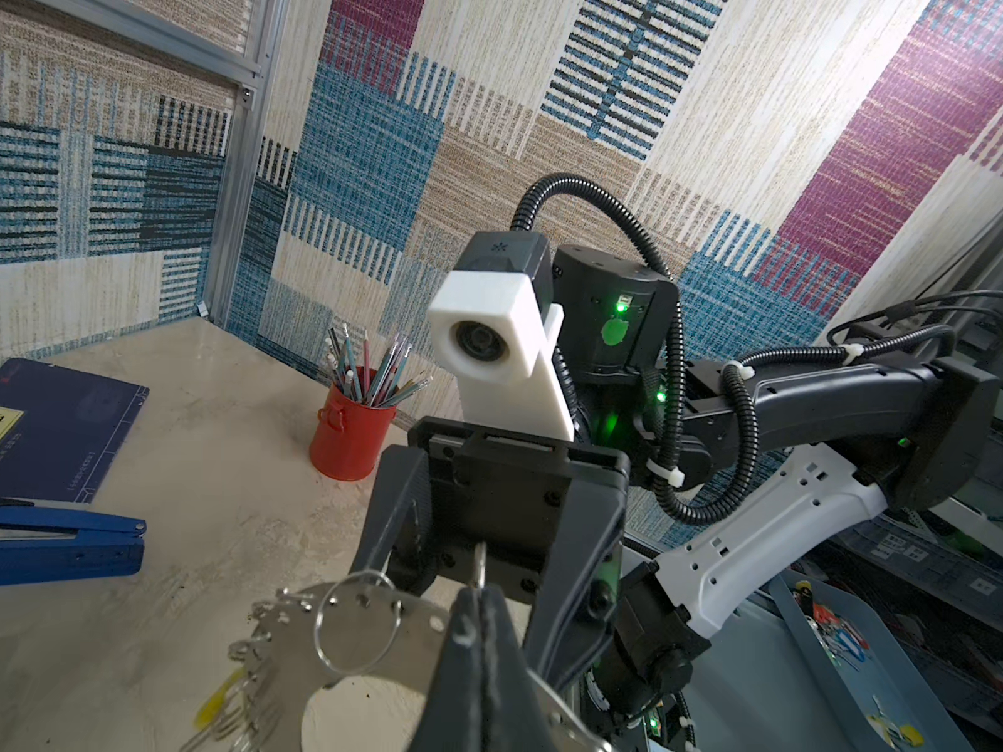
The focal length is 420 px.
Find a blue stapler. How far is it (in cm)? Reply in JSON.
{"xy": [27, 549], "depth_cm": 32.3}
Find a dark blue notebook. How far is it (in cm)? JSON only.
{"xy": [31, 437], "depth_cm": 41.5}
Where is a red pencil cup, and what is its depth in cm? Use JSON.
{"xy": [353, 427], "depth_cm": 53.2}
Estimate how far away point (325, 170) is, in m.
0.679
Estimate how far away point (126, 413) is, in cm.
49.3
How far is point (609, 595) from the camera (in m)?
0.159
